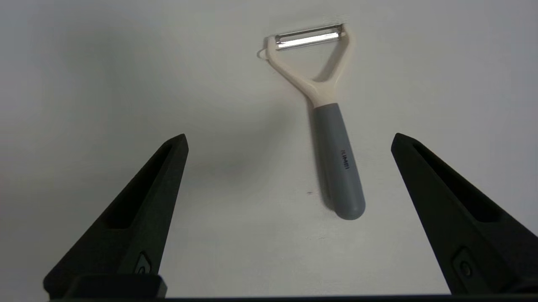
Side to side, the width of the grey handle located at 344,186 is about two centimetres.
In this image, the depth of the grey handle located at 344,186 is roughly nineteen centimetres.
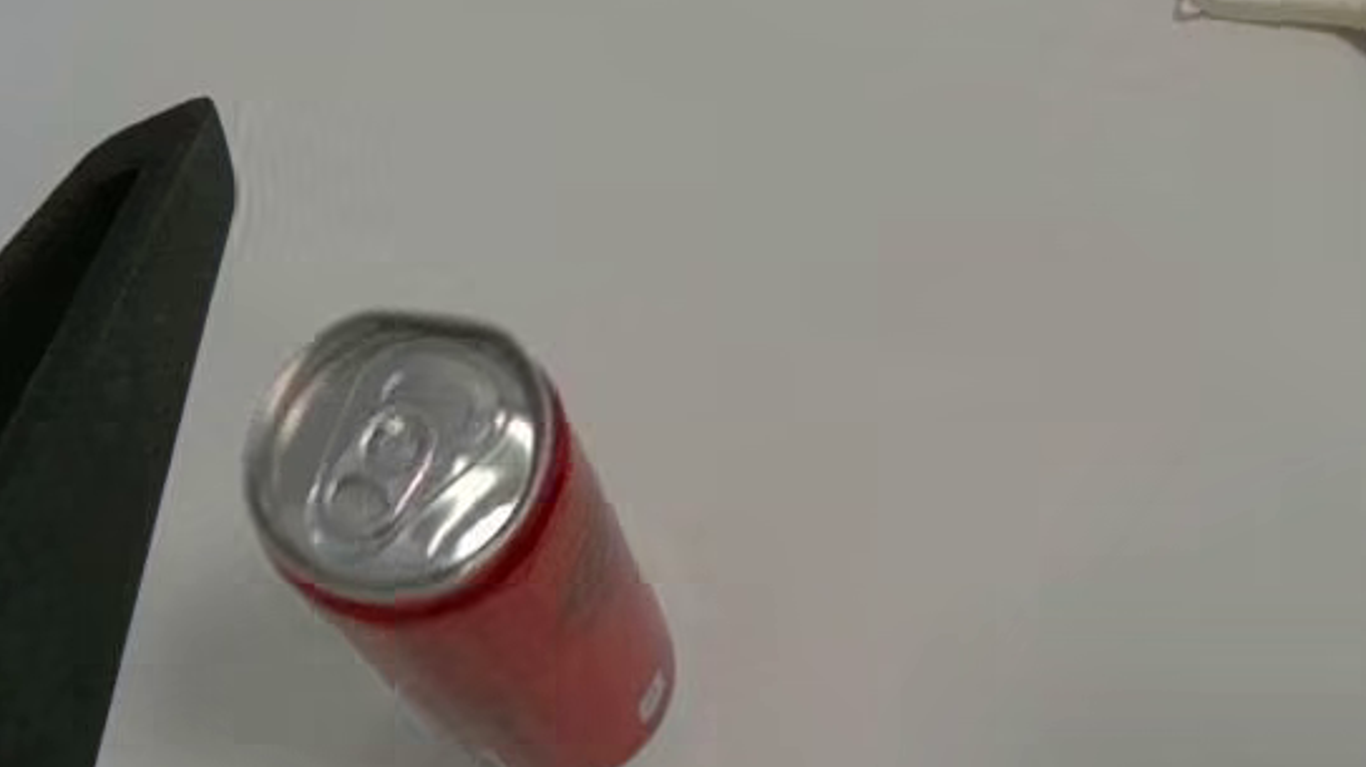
Side to side, the width of the can located at 431,511 is about five centimetres.
In this image, the depth of the can located at 431,511 is roughly twenty-eight centimetres.
